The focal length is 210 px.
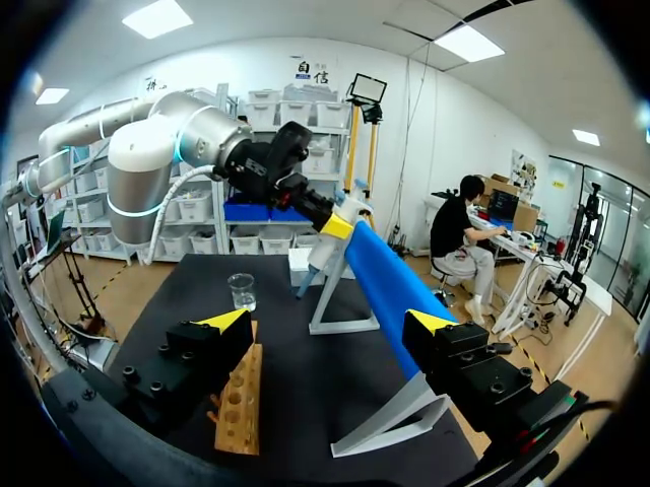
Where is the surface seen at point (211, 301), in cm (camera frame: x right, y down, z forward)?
(-32.2, 17.7, 50.5)

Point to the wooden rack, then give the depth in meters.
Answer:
[241,406], 0.197 meters

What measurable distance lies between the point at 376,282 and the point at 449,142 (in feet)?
9.896

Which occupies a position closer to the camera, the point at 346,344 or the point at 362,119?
the point at 346,344

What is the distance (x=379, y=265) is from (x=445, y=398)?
0.174m

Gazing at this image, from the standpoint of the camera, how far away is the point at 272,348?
0.397 m

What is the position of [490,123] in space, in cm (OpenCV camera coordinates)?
(258.2, -183.3, 234.6)

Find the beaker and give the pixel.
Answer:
[241, 290]

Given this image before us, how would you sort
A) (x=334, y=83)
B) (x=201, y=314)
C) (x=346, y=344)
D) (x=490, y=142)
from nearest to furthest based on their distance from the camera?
1. (x=346, y=344)
2. (x=201, y=314)
3. (x=334, y=83)
4. (x=490, y=142)

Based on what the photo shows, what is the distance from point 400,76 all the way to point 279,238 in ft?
7.974

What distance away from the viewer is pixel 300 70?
1830mm

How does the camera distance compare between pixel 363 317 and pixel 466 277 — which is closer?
pixel 363 317

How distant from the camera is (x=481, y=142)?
245.9 centimetres

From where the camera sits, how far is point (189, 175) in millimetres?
218

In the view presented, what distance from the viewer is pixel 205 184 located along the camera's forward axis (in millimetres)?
1943

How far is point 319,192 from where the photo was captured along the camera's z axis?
7.865 feet

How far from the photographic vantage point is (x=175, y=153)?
225mm

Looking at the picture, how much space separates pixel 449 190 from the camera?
2.163m

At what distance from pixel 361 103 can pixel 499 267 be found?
2.828 metres
